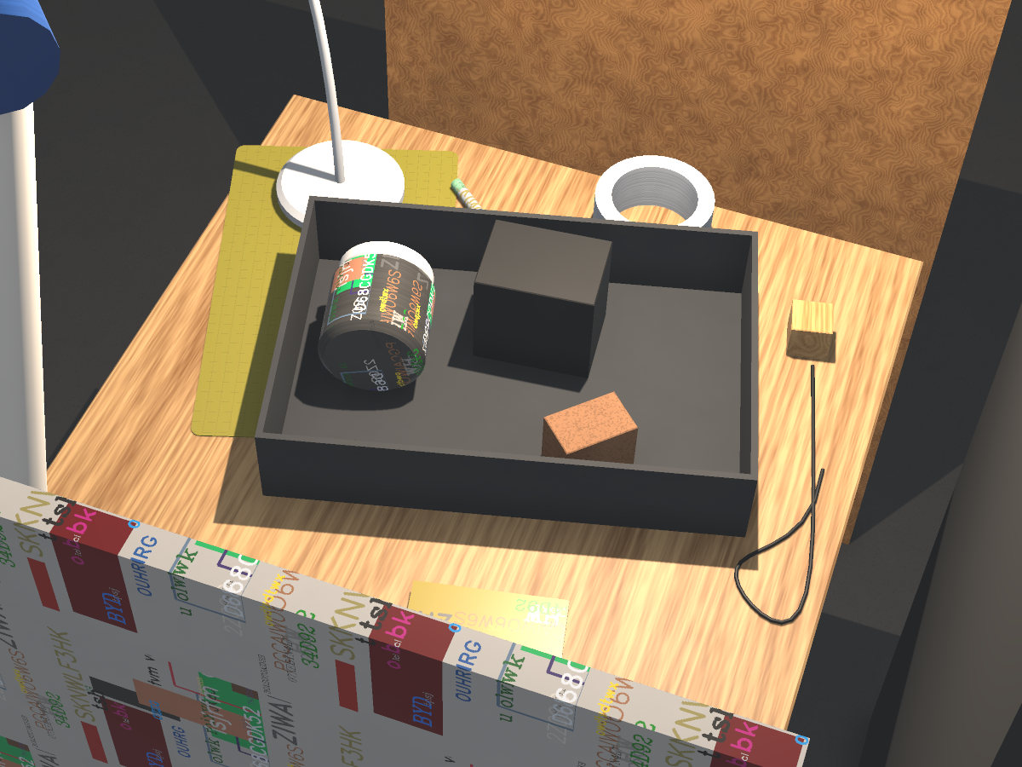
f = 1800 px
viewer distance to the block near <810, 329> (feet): 4.9
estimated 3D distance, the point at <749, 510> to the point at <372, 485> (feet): 1.0
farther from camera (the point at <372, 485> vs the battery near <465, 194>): battery near <465, 194>
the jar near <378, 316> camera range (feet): 4.7
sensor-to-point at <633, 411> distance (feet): 4.8
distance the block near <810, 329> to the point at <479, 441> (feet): 1.0
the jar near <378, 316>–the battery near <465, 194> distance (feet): 0.8
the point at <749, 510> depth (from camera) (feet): 4.5
